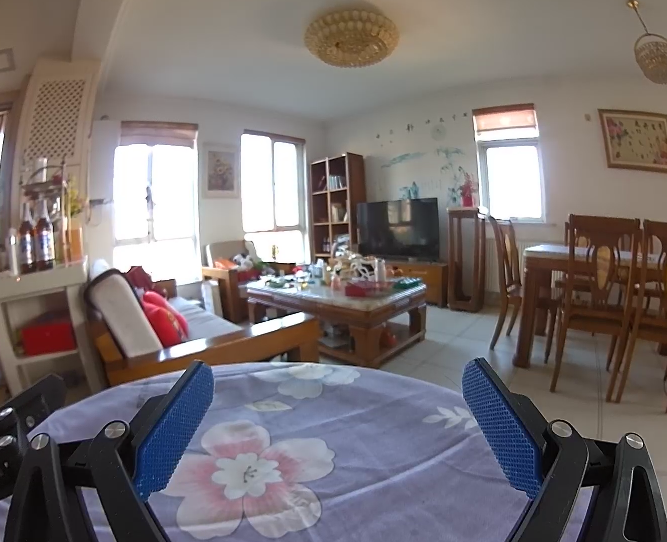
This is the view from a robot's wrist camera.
**What's the camera depth reading for point 307,328? A rough figure will do.**
1.3m

**Please report the distance between the lens and point 518,348. A rough figure will do.**
1.8m

**Camera-to-point 437,211 range? A rough figure will do.**
3.5m

**Tell me how far it is between point 436,204 and point 354,278. A rough figure will do.**
1.7m

**Camera-to-point 354,278 range? A rough figure will do.**
2.4m

**Estimate the real-world distance between point 307,328 and point 518,348. A rough figure will do.**
1.5m

**What's the depth of point 535,233 in this frame? A rough figure will do.**
3.0m

